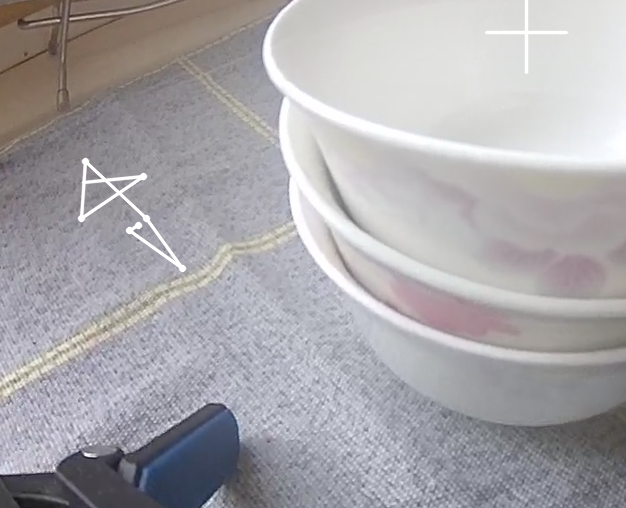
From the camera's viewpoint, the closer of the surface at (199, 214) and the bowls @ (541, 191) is the bowls @ (541, 191).
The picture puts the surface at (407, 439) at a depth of 14.6 centimeters.
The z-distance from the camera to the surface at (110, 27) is 39.2 centimeters.
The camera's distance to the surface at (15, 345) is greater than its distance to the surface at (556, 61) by 3.7 centimeters.
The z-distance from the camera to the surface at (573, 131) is 15.3 centimeters.
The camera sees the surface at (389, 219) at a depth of 9.8 centimeters.
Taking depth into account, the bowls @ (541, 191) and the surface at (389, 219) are 2.8 centimeters apart.
